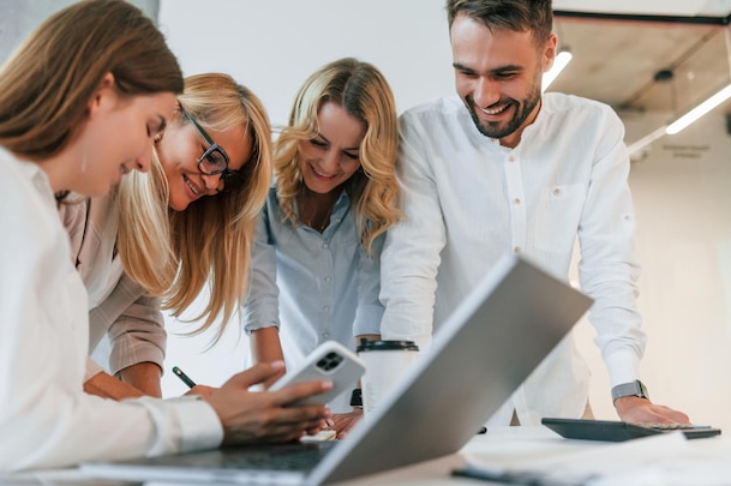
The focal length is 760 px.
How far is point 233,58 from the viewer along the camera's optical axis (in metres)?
2.75

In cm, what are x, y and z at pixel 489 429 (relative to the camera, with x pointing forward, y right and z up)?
(136, 22, -33)

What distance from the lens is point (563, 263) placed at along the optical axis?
1764 millimetres

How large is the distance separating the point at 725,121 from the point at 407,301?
3.20 m

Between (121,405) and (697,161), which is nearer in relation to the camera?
(121,405)

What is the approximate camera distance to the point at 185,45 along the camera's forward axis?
108 inches

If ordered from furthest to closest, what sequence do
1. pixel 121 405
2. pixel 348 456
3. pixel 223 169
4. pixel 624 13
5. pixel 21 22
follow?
pixel 624 13, pixel 21 22, pixel 223 169, pixel 121 405, pixel 348 456

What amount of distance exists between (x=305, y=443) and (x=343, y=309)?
923mm

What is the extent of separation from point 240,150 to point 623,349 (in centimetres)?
89

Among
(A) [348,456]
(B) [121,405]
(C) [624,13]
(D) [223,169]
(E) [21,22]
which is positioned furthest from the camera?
(C) [624,13]

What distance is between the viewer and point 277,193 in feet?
6.08

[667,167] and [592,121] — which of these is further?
[667,167]

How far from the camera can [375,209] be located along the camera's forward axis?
1.75 metres

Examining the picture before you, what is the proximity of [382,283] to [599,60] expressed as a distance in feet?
10.3

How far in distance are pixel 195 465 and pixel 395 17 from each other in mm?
2432

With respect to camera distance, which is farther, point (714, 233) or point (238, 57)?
point (714, 233)

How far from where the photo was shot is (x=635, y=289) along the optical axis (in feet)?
5.40

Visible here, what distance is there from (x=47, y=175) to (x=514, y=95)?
109 cm

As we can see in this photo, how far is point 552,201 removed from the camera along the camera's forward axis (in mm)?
1785

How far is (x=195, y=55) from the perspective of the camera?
2736mm

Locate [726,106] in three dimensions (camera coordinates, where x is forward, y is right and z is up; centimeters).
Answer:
(412, 196, 74)

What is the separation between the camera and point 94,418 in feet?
2.40

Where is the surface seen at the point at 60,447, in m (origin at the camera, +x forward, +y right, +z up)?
(0.69, -0.28, -0.19)
